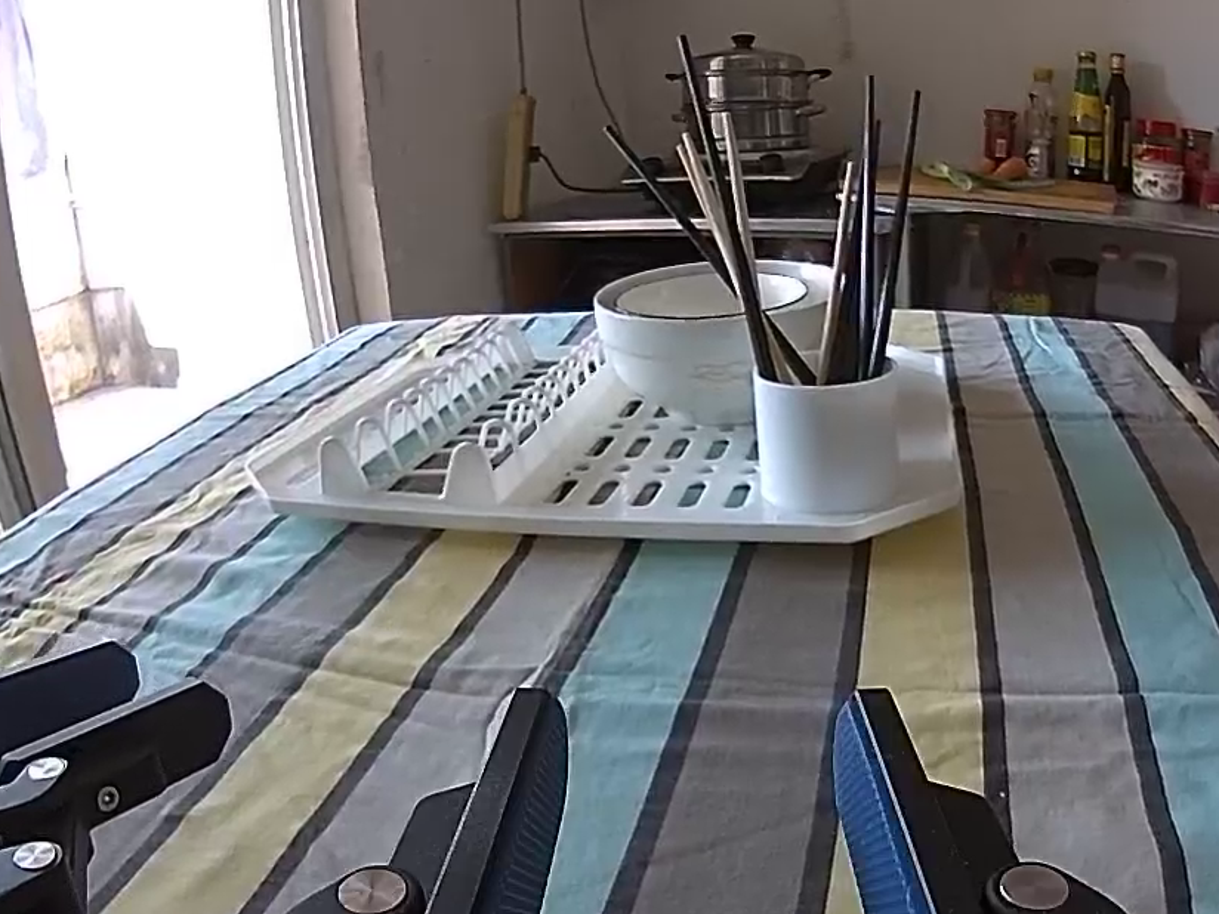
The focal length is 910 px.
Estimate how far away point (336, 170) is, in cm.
135.8
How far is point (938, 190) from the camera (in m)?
1.328
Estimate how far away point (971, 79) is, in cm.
160.8
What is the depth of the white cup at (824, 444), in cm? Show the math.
Real size ≈ 6.4 cm
Edge pixels: (757, 449), (897, 439)
Size in the image = √((897 − 757)² + (449 − 439)²) = 140 px
Distance = focal length × real size / size in the image = 910 × 6.4 / 140 = 41.6 cm
